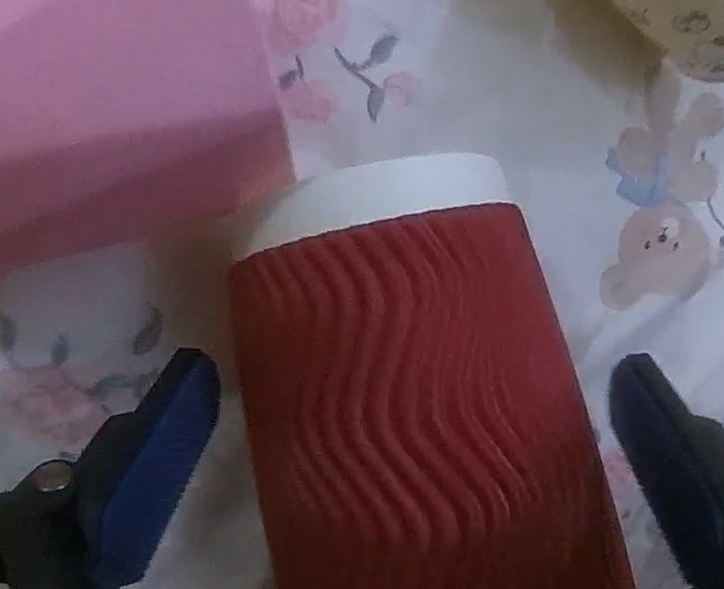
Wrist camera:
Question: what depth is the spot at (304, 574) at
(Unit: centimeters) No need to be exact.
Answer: That's 9 cm.

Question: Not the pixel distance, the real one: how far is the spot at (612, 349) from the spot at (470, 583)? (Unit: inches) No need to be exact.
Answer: roughly 4 in

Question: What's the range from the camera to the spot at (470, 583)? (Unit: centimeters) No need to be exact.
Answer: Looks like 8 cm.

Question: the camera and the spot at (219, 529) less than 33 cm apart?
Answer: Yes.

